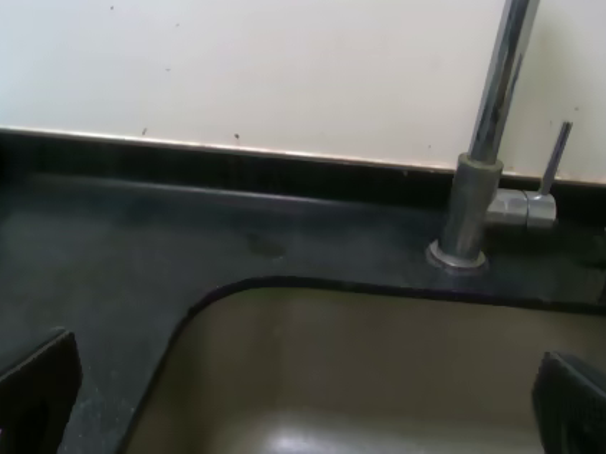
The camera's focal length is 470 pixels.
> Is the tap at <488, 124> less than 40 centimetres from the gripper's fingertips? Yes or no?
yes
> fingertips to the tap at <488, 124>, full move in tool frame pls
right 13.9 centimetres, then down 4.7 centimetres, then forward 29.0 centimetres
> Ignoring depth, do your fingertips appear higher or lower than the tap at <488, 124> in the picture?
lower
